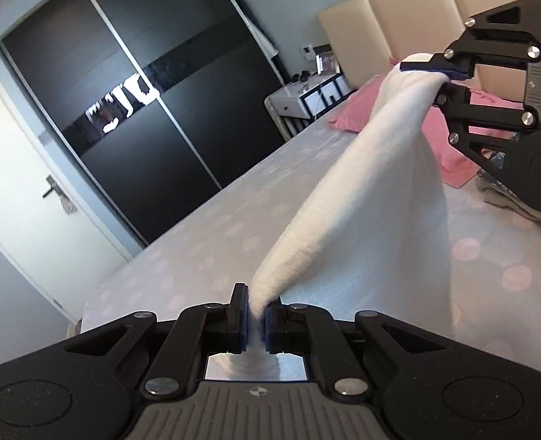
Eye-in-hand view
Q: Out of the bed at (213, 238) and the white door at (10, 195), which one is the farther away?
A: The white door
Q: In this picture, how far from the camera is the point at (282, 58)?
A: ~247 cm
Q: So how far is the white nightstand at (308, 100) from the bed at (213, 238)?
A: ~105 cm
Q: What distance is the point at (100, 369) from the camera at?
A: ~6 cm
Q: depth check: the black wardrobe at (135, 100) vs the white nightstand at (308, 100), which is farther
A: The black wardrobe
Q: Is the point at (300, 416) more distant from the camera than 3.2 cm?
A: Yes
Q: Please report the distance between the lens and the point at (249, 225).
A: ~122 cm
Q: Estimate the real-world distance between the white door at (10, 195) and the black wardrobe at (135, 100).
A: ~121 cm
